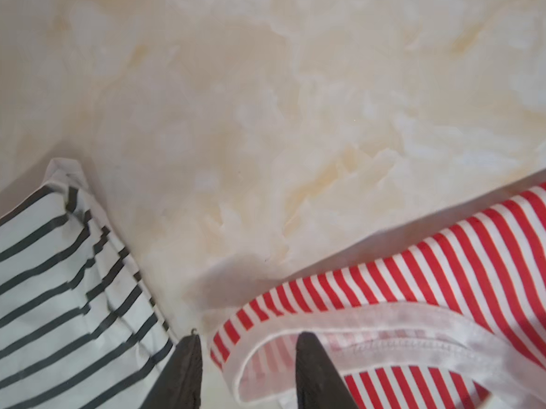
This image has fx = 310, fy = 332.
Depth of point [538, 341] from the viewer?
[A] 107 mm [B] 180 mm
[B]
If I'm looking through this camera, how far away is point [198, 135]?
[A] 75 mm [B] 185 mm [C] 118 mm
[B]
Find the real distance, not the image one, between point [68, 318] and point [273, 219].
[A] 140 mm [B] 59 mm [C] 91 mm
[A]
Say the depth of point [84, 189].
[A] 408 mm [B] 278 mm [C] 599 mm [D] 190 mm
[D]
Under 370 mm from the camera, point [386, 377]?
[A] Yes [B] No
[A]
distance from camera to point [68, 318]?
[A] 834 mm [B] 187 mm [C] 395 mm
[B]
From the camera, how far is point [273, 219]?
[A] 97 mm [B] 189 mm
[B]
